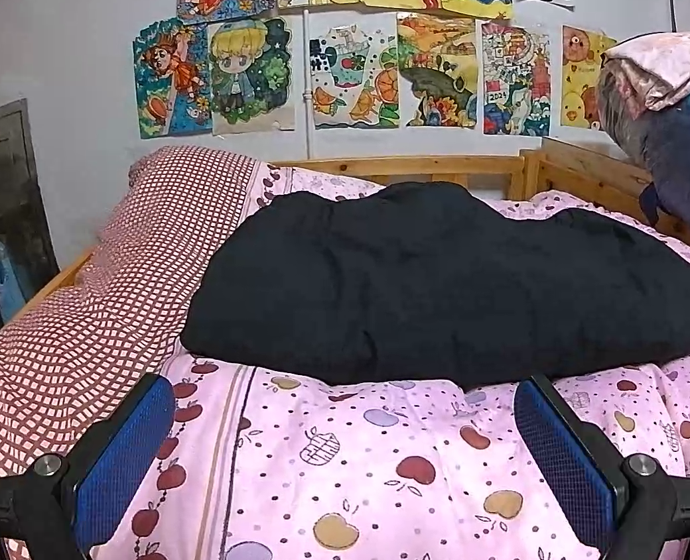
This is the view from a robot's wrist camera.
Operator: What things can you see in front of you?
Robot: bed, patterned bedding, black cloth item, colourful pictures on the wall
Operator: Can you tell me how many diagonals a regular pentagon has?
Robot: A regular pentagon has five diagonals.
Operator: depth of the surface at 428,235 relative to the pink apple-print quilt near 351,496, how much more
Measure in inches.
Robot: 6.9 inches
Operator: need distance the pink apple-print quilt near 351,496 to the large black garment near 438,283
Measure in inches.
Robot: 7.0 inches
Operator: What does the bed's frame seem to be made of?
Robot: The bed's frame seems to be made of wood.
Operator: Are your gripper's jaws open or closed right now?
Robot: open
